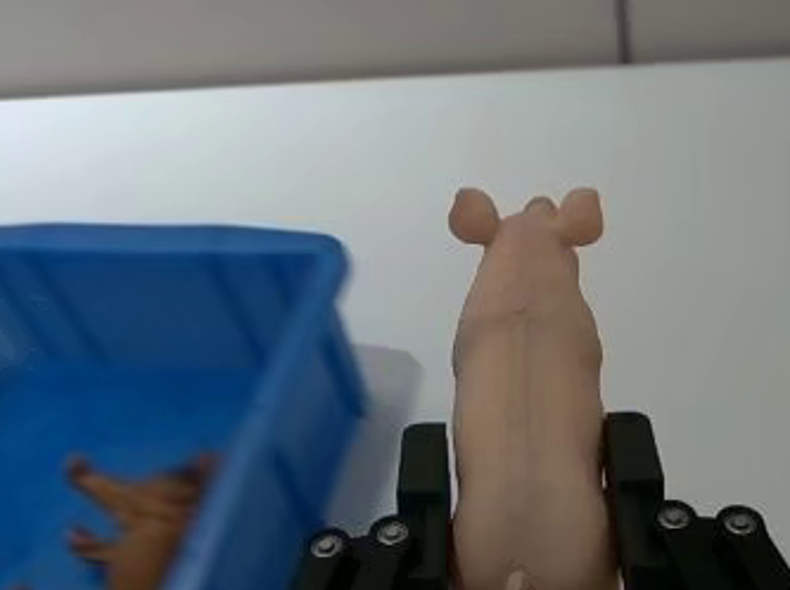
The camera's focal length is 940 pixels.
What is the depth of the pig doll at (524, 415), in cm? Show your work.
Actual size ~ 2.7 cm
Edge pixels: (450, 416), (602, 415)
Size in pixels = sqrt((602 - 450)**2 + (416 - 415)**2) = 152 px
Depth = focal length * actual size / size in pixels = 940 * 2.7 / 152 = 16.7 cm
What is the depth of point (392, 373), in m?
0.368
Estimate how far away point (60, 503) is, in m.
0.339
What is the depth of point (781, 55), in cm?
50.6
